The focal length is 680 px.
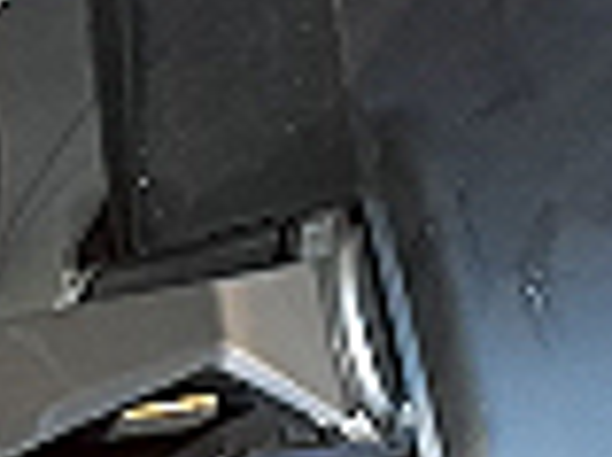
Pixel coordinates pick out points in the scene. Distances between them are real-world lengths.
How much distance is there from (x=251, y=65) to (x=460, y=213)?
0.196 m

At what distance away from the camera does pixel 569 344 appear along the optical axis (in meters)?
0.377

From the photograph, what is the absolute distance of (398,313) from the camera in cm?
37.8

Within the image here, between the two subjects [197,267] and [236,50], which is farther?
[236,50]

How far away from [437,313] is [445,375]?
0.036 m

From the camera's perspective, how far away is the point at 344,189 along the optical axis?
0.451 m

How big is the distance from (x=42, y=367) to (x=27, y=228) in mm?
374

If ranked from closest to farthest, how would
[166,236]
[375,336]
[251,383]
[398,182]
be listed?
1. [251,383]
2. [375,336]
3. [398,182]
4. [166,236]

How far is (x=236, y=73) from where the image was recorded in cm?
50.0

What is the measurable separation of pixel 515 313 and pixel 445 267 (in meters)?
0.046

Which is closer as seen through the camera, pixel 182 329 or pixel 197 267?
pixel 182 329

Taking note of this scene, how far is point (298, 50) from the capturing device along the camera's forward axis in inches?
19.10

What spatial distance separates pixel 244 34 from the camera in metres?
0.506

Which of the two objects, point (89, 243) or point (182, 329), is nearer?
point (182, 329)

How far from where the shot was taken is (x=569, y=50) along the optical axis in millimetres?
394

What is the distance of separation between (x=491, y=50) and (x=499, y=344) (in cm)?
17.3

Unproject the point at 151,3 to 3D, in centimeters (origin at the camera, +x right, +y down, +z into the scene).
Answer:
(-12.7, -18.4, 54.6)

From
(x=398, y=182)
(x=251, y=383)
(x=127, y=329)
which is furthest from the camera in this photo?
(x=398, y=182)

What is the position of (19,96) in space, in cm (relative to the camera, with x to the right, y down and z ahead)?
(-22.7, -10.4, 52.5)

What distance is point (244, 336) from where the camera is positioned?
10.47 inches

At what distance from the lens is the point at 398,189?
1.369 ft

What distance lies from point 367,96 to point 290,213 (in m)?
0.093

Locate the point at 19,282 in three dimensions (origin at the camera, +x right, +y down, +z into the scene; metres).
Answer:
(-0.218, 0.041, 0.505)
